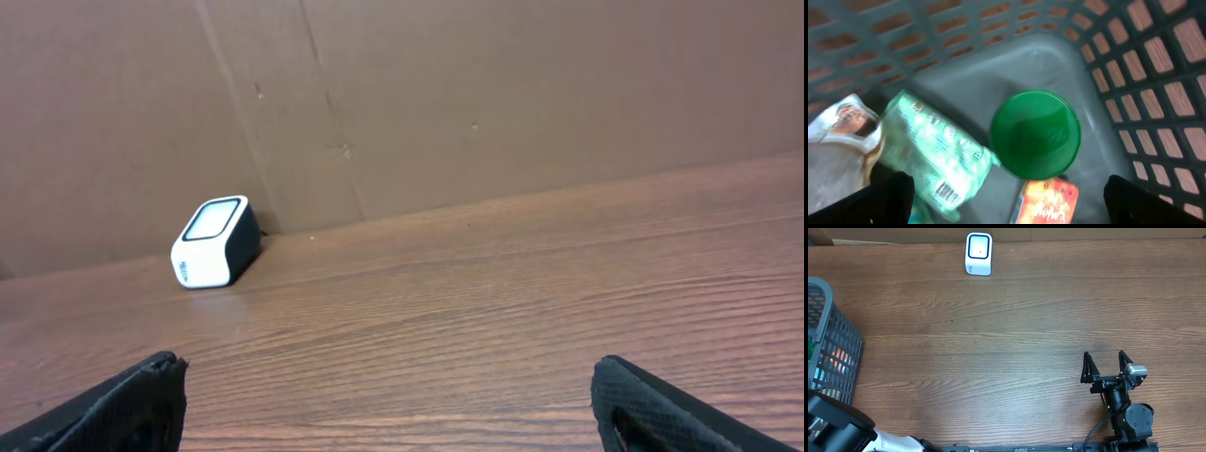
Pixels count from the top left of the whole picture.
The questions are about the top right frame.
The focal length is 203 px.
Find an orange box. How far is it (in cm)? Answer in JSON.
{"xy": [1047, 200], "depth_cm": 19.6}
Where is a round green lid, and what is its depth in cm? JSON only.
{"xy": [1035, 134], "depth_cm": 14.4}
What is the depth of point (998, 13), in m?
0.16
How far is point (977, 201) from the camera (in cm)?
21.6
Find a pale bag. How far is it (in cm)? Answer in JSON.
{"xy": [842, 134], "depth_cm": 16.0}
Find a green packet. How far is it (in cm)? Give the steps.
Pixel: (942, 155)
Opposite edges: (882, 120), (977, 191)
Size in pixels = √((977 − 882)² + (191 − 120)²) = 119 px
Real size ≈ 11.4 cm
Depth = focal length × real size / size in pixels = 203 × 11.4 / 119 = 19.4 cm
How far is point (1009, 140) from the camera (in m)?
0.14
